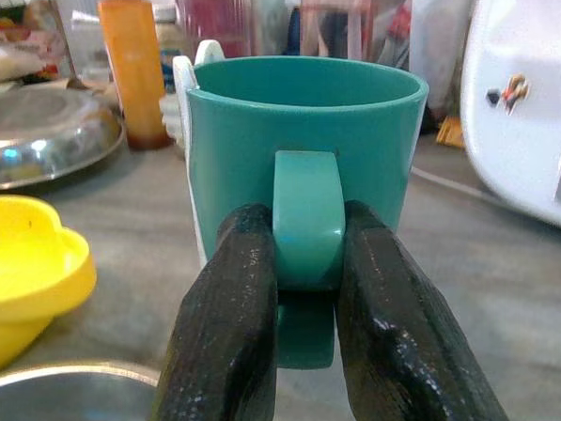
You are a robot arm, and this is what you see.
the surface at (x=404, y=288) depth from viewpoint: 6.4 centimeters
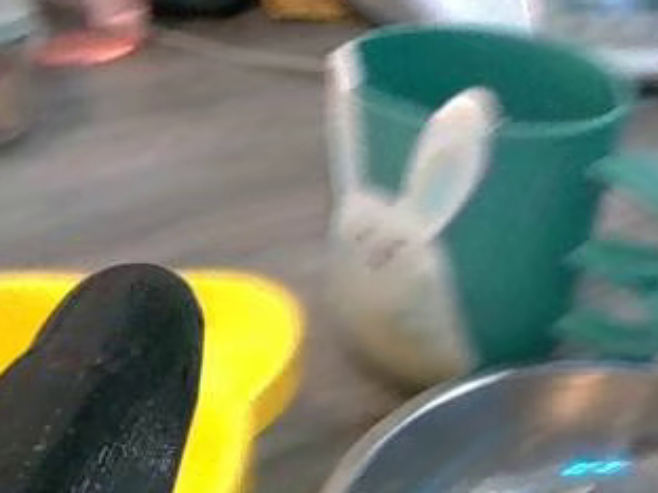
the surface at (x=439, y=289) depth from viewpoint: 21.3 centimeters
